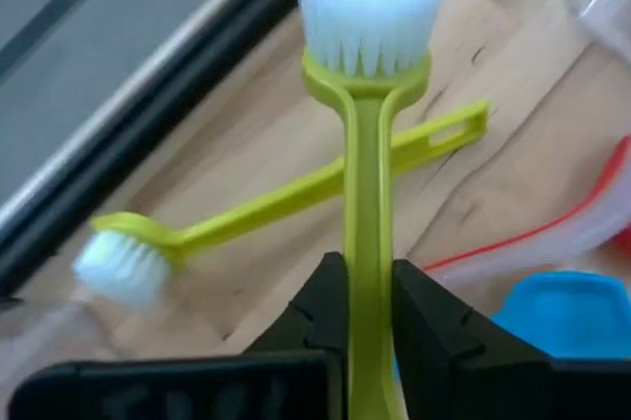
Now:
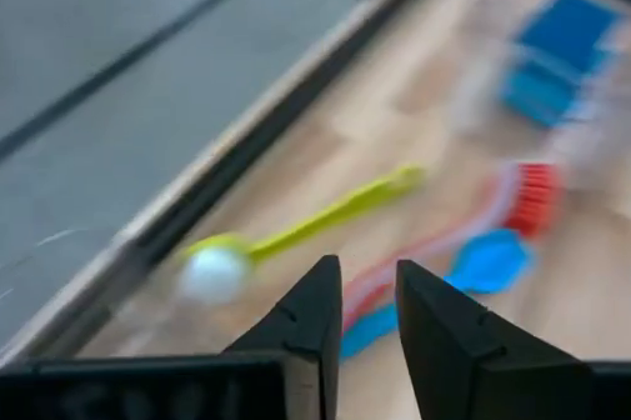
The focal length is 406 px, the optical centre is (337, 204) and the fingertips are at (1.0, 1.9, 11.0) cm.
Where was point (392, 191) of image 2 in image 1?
[437, 147]
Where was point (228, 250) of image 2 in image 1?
[140, 238]
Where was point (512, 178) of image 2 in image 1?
out of view
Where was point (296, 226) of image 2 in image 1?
[252, 206]
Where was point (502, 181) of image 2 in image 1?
out of view
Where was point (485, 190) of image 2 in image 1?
[607, 166]
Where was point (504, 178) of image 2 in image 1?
out of view
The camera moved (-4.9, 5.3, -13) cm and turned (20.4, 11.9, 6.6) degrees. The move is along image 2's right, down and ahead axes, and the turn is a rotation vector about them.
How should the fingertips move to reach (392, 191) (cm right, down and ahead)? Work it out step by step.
Same point in image 1: (437, 147)
Lens distortion: small
Without the rotation = (437, 147) rotated by (-20.4, -11.9, -6.6) degrees = (352, 287)
Shift in y = 287 − 191 = 96 px
Pixels from centre = 287 − 204 = 83 px
Depth = (focal length × move down − pixels from centre × move ahead) ÷ shift = (406 × 5.3 − 83 × (-13)) ÷ 96 = (2151.8 − (-1079)) ÷ 96 = 3230.8 ÷ 96 = 33.7 cm
Right of the camera = (x − centre x) × depth ÷ focal length = (392 − 337) × 33.7 ÷ 406 = 4.6 cm
Down from the camera = (y − centre y) × depth ÷ focal length = (191 − 204) × 33.7 ÷ 406 = -1.1 cm
From the fingertips = (right, down, depth) − fingertips = (4.6, -1.1, 33.7) − (1.0, 1.9, 11.0) = (3.6, -3.0, 22.7) cm
If I closed now, would that point be between the fingertips? no
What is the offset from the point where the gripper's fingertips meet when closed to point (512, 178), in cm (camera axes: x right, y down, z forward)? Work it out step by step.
Same point in image 1: out of view, so can't triangulate
Estimated depth ≈ 32.2 cm
Right of the camera = (x − centre x) × depth ÷ focal length = (512 − 337) × 32.2 ÷ 406 = 13.9 cm
Down from the camera = (y − centre y) × depth ÷ focal length = (178 − 204) × 32.2 ÷ 406 = -2.1 cm
From the fingertips = (right, down, depth) − fingertips = (13.9, -2.1, 32.2) − (1.0, 1.9, 11.0) = (12.9, -4.0, 21.2) cm
If I closed now, would that point be between the fingertips? no
